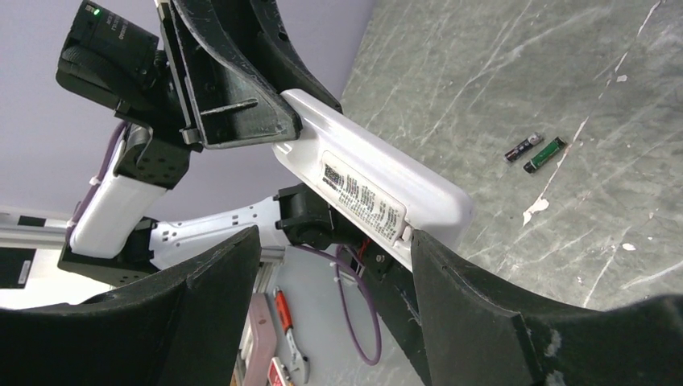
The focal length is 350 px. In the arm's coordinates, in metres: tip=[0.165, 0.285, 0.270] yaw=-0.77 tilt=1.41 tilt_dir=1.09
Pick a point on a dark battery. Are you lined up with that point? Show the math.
Dark battery: at (532, 141)
Where the gripper would land if it went straight down: (625, 275)
Gap right in the picture ≈ -0.043 m
Gap up in the picture ≈ 0.136 m
Picture right, in the arm's axes = (cos(yaw), sin(yaw)) = (cos(-0.77), sin(-0.77)) = (0.718, -0.696)
Picture up, in the arm's axes = (-sin(yaw), cos(yaw)) = (0.696, 0.718)
Move = gap right × picture right + gap up × picture up = -0.043 × (0.718, -0.696) + 0.136 × (0.696, 0.718) = (0.064, 0.128) m
New position = tip + move = (0.165, 0.285) + (0.064, 0.128) = (0.229, 0.413) m
Distance to move = √(0.064² + 0.128²) = 0.143 m
Lined up (within 0.02 m)? 0.143 ≥ 0.02, so no
